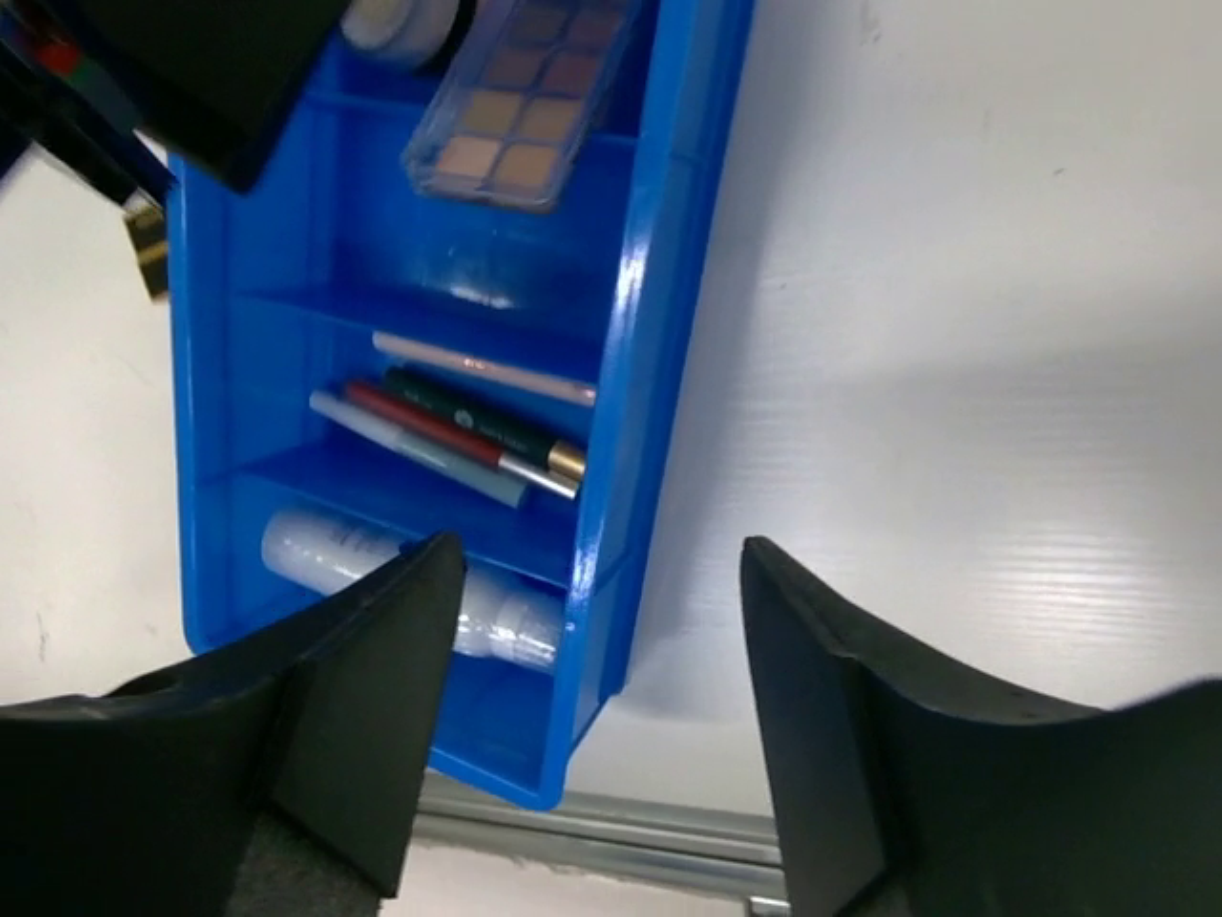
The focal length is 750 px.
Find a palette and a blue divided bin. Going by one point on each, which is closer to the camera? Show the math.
Palette: at (503, 128), depth ≈ 24.1 cm
Blue divided bin: at (333, 253), depth ≈ 35.8 cm
Compare the depths: 24.1 < 35.8
Answer: palette
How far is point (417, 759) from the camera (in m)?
0.117
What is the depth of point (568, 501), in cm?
34.5
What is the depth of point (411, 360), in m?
0.358
